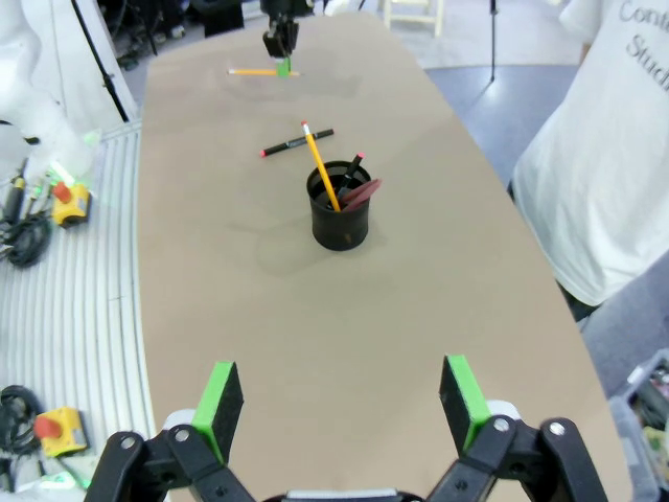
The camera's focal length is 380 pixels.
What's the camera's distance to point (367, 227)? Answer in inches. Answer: 21.1 in
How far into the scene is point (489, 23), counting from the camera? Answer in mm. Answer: 2552 mm
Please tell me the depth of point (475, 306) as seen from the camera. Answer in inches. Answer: 19.5 in
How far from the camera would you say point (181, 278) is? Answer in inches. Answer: 20.6 in
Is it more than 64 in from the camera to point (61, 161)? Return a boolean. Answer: False
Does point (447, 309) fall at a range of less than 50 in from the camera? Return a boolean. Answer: True
